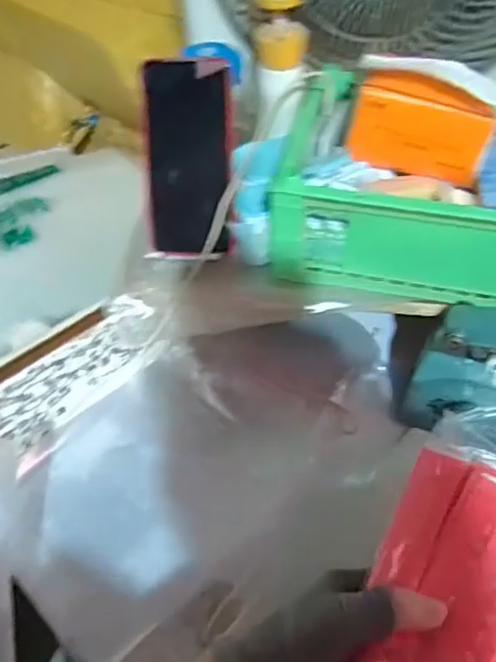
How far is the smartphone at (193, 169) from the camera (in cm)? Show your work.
Edges: (183, 58), (193, 255)
Physical span across the view ≈ 16.6 cm
Span in pixels = √((193 − 183)² + (255 − 58)²) = 197 px
Focal length ≈ 600 px
Depth = focal length × physical span / span in pixels = 600 × 16.6 / 197 = 50.6 cm
